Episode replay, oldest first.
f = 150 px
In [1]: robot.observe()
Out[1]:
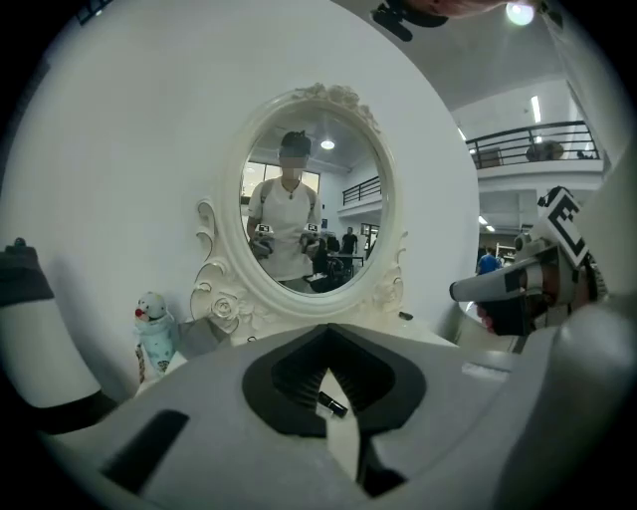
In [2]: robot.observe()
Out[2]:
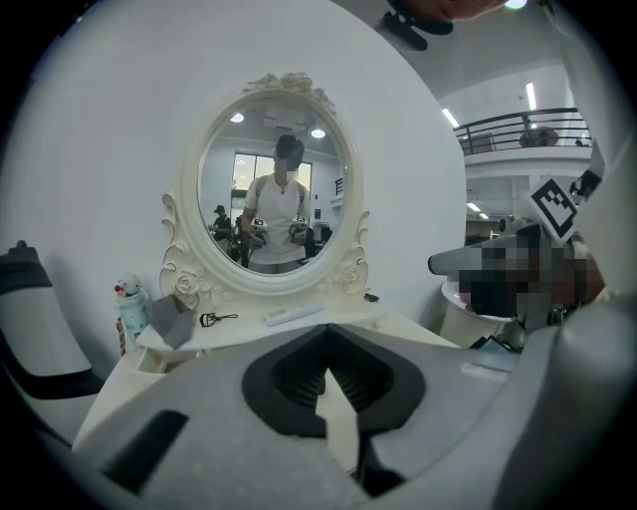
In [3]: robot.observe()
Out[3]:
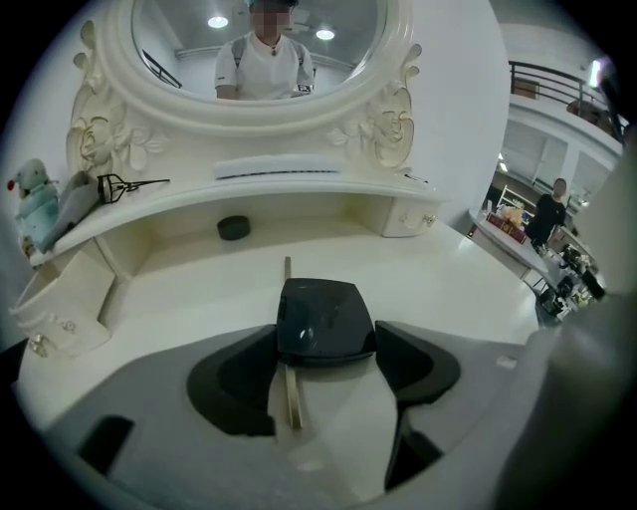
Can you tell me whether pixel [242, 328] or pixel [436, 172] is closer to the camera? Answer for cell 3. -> pixel [242, 328]
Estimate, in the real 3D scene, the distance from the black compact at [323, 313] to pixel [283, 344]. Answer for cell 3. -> 36 mm
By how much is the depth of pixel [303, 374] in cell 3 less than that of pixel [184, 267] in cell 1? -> 175 mm
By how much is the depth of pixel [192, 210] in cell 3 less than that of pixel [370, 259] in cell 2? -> 381 mm
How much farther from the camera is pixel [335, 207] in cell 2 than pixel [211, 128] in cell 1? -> 271 mm
